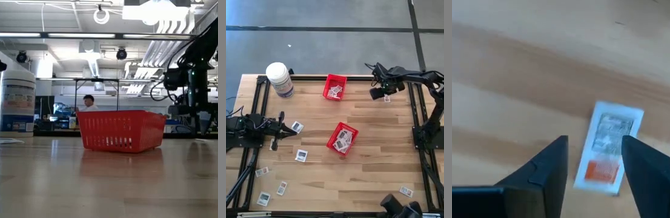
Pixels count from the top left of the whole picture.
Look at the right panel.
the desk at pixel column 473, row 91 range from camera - 0.126 meters
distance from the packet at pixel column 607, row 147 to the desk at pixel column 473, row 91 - 0.095 meters
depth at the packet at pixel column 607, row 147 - 0.135 meters
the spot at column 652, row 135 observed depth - 0.135 meters
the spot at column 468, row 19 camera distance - 0.117 meters
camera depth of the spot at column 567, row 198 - 0.146 meters
